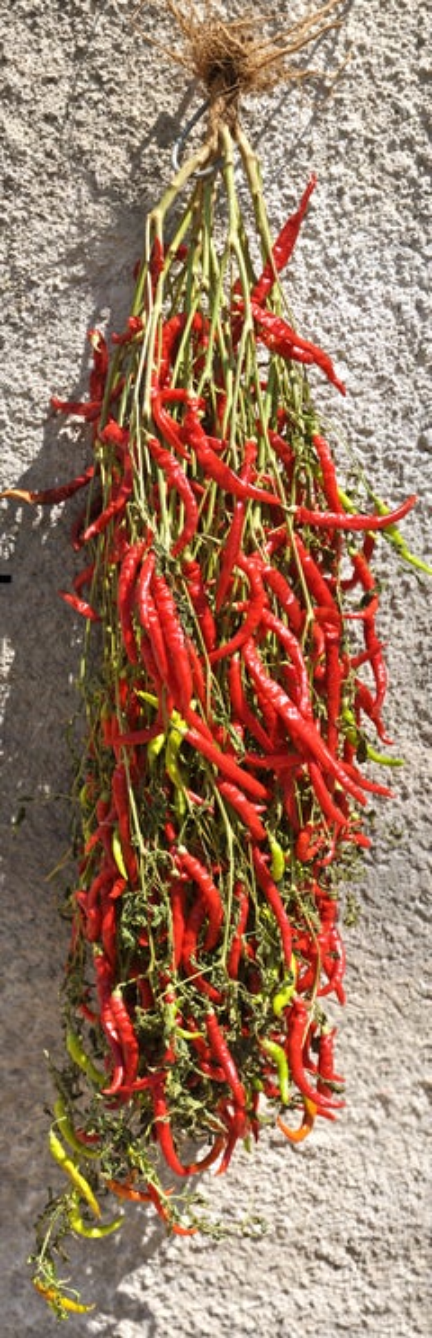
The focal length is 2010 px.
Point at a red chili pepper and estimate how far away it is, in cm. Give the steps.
Position in the image: (297, 723)
Endpoints: (243, 648), (360, 802)
Size in pixels = √((360 - 243)² + (802 - 648)²) = 193 px
Physical size ≈ 10.6 cm
Depth = focal length × physical size / size in pixels = 2010 × 10.6 / 193 = 110.4 cm
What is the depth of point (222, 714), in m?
1.106
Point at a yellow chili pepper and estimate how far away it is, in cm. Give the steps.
Position in the image: (72, 1171)
Endpoints: (49, 1132), (99, 1216)
Size in pixels = √((99 - 49)² + (1216 - 1132)²) = 98 px
Physical size ≈ 5.8 cm
Depth = focal length × physical size / size in pixels = 2010 × 5.8 / 98 = 119.0 cm
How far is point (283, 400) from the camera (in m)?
1.153
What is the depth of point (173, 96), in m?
1.244
